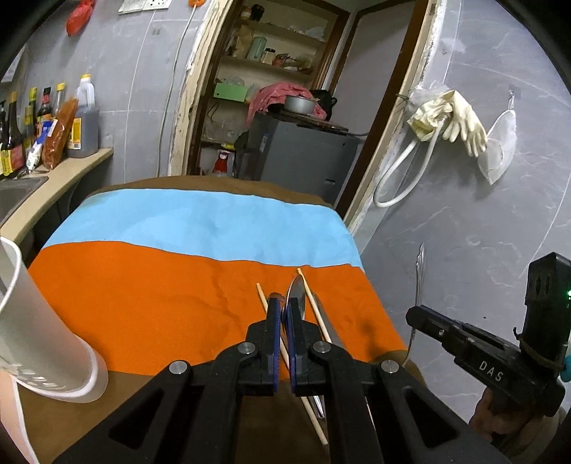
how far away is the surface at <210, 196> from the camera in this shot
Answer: It's roughly 349 millimetres from the lens.
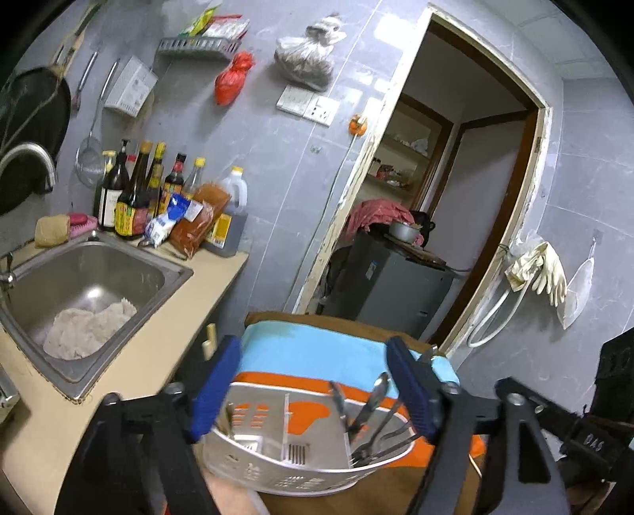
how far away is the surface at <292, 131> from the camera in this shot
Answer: It's roughly 622 millimetres from the lens.
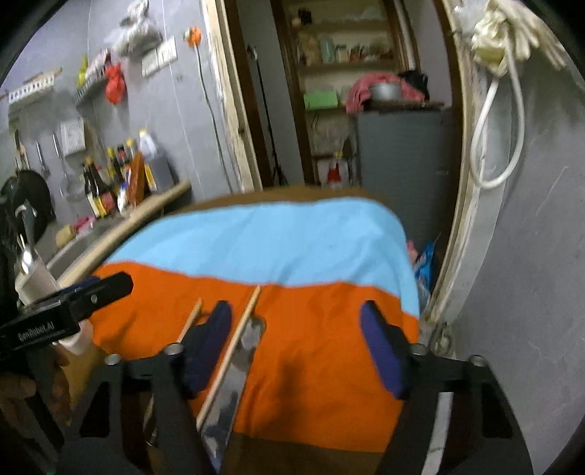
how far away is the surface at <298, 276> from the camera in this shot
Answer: It's roughly 241 millimetres from the lens.
